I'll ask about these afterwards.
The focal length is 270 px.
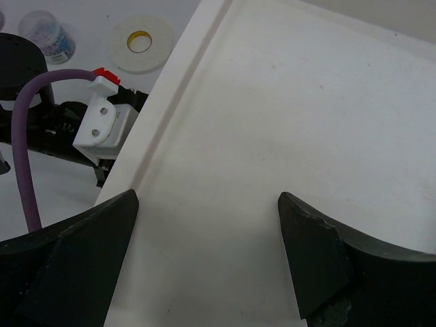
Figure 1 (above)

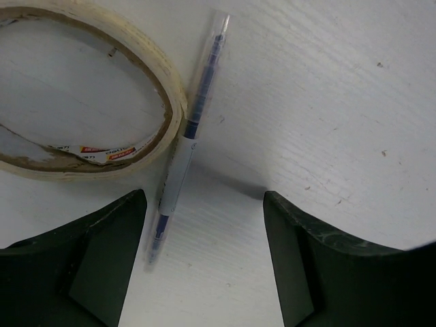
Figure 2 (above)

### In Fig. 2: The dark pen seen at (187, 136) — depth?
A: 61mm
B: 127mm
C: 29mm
B: 127mm

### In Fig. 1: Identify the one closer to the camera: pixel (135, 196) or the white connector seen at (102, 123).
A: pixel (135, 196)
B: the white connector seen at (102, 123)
A: pixel (135, 196)

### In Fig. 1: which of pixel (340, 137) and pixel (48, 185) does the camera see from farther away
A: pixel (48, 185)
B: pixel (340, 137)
A: pixel (48, 185)

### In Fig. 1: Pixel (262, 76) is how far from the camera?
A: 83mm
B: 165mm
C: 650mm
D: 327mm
B: 165mm

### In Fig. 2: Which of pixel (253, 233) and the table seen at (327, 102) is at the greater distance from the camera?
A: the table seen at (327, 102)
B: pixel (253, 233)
B: pixel (253, 233)

